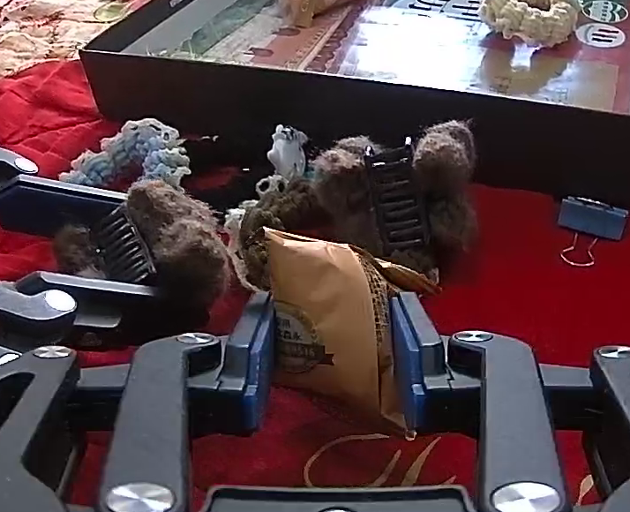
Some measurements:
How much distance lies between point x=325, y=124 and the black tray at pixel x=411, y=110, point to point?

About 4.1 cm.

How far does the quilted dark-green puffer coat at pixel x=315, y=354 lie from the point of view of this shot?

I can't see the quilted dark-green puffer coat here.

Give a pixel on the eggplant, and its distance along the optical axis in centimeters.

This image doesn't seem to have an eggplant in it.

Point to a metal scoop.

I can't tell, because I don't see any metal scoop.

